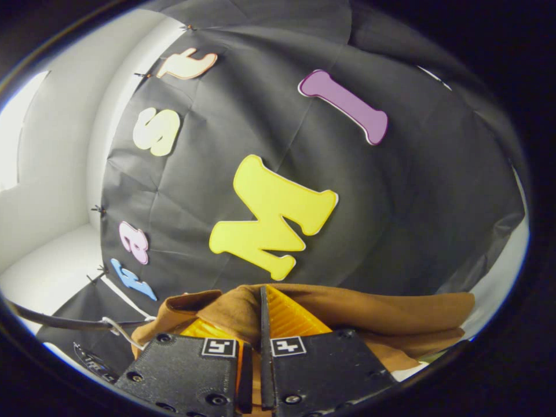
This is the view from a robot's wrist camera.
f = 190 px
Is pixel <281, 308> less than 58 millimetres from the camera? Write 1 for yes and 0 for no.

0

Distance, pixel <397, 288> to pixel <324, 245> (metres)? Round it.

0.40

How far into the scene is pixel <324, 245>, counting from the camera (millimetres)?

536

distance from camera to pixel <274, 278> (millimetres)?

574

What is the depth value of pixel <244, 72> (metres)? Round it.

0.45

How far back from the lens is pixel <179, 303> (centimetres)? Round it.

11

